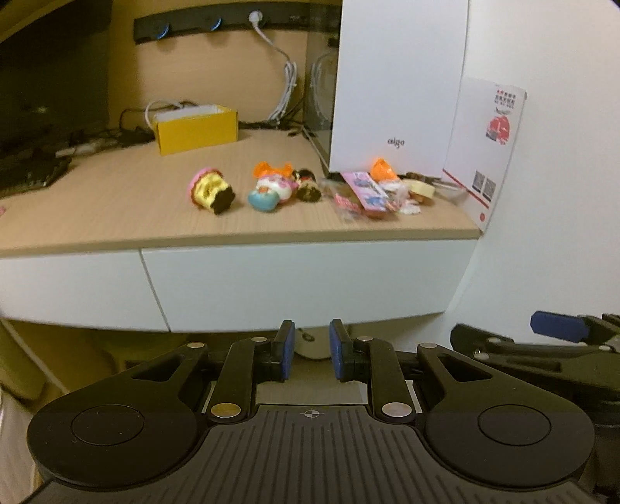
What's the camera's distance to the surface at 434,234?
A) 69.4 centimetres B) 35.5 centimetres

B

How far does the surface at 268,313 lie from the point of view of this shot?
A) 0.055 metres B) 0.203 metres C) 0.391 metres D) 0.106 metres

C

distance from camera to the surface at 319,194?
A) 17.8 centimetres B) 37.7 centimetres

B

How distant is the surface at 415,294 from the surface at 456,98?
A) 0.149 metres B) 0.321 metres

B

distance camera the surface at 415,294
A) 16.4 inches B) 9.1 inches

A

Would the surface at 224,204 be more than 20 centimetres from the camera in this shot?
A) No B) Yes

B

